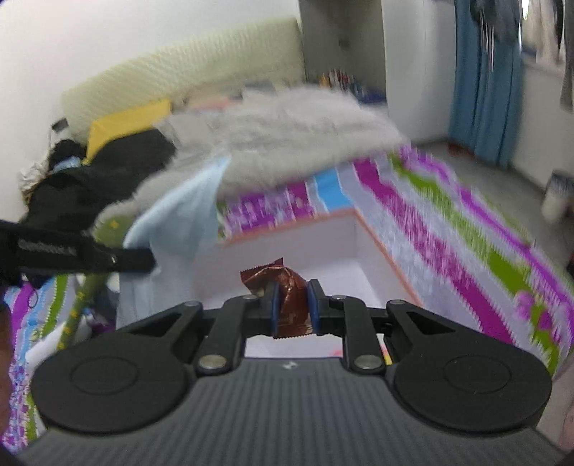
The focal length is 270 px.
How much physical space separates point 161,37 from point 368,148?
1659mm

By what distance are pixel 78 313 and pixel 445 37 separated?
2461 millimetres

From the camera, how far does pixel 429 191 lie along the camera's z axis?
0.61 metres

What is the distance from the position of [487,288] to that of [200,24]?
6.728 feet

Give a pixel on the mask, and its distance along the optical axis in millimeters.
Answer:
(179, 215), 188 millimeters

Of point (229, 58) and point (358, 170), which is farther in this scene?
point (229, 58)

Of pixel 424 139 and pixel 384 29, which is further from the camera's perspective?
pixel 424 139

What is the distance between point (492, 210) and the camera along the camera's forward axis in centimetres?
53.5

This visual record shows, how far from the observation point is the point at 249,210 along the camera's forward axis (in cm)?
63.7

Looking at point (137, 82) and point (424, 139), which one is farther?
point (424, 139)

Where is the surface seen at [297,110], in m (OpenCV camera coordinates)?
(0.023, -0.464, 1.046)

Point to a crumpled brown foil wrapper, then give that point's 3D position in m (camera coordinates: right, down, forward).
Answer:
[283, 283], at (-0.004, 0.032, 0.136)

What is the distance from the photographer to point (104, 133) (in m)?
1.38

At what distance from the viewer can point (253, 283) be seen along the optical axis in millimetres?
145

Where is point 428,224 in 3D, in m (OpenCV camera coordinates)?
(0.297, 0.006, 0.527)

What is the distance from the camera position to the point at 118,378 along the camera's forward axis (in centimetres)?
4.2

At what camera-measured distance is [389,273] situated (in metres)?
0.34

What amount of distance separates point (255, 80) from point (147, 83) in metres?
0.77

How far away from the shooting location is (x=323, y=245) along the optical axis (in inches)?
18.02
